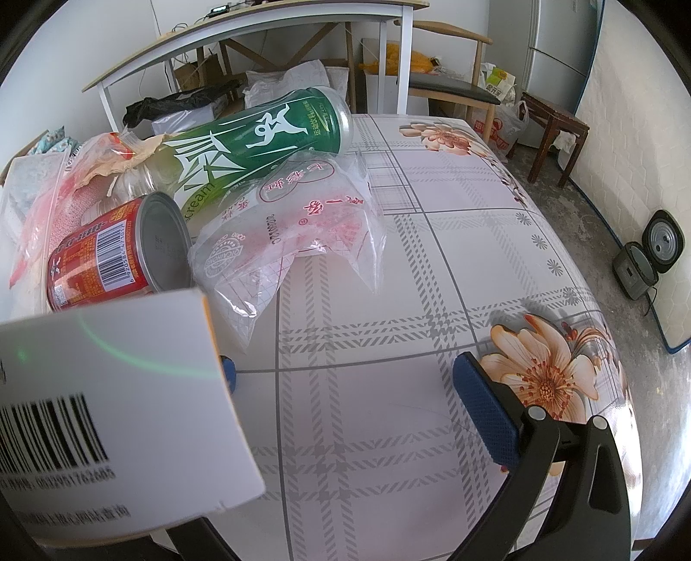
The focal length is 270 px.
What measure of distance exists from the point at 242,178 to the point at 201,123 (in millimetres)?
1004

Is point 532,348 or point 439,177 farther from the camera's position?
point 439,177

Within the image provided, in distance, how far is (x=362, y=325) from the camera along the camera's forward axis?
0.130m

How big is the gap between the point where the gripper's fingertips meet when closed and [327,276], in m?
0.047

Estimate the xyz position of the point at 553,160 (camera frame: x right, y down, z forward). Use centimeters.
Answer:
(152.7, -91.5, 130.8)

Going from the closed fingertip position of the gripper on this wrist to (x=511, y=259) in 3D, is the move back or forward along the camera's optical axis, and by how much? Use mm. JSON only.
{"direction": "forward", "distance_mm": 22}

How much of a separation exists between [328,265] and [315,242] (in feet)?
0.105

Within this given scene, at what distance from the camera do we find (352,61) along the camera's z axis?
3.686 feet

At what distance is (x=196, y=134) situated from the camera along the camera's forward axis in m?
0.148

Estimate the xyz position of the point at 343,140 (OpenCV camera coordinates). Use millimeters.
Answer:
(1, -115, 186)

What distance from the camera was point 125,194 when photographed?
0.124m

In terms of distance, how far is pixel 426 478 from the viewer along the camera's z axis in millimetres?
86

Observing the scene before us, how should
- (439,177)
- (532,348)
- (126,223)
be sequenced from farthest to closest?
1. (439,177)
2. (532,348)
3. (126,223)

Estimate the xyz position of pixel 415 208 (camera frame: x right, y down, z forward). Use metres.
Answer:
(0.053, -0.057, 0.182)

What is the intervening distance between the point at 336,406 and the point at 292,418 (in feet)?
0.065

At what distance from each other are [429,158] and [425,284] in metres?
0.154

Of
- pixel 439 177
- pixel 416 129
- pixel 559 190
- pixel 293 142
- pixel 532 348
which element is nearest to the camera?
pixel 532 348

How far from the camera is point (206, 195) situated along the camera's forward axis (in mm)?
161

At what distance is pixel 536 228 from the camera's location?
16.9cm

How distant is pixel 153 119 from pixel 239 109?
0.387m

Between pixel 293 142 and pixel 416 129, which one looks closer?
pixel 293 142

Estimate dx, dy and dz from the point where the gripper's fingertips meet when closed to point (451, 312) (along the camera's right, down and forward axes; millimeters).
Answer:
(57, -23, 3)

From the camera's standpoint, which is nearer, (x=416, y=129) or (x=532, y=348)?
(x=532, y=348)

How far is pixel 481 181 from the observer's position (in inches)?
8.08

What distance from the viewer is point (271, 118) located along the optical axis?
16.1 cm

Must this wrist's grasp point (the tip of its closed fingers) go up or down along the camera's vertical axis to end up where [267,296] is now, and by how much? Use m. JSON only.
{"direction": "up", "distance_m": 0.032}

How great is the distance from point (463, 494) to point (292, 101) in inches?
10.43
